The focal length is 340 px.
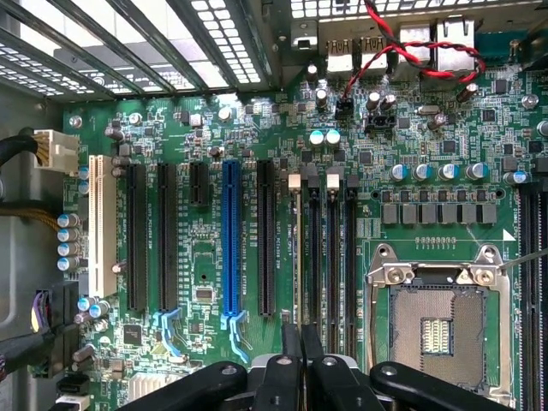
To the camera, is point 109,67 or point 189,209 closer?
point 109,67

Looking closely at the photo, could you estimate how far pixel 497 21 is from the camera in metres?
0.165

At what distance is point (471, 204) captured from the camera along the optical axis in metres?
0.184

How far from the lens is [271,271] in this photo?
0.200m

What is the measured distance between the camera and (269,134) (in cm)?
20.5

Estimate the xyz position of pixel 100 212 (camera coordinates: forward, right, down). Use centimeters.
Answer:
(20.3, -10.5, 0.2)

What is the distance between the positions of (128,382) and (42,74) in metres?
0.190

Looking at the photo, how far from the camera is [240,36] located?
0.141 m

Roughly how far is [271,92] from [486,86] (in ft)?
0.403

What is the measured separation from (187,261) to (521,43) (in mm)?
226

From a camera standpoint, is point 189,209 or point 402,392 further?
point 189,209

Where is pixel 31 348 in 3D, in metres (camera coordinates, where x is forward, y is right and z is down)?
(0.159, -0.115, 0.067)

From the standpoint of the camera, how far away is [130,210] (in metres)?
0.209

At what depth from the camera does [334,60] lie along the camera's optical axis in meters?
0.184

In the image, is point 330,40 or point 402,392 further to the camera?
point 330,40

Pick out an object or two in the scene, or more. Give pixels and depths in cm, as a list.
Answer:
- ram [295, 248]: 20.1 cm

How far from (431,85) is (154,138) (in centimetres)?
16.8

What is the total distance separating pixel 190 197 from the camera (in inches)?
8.01
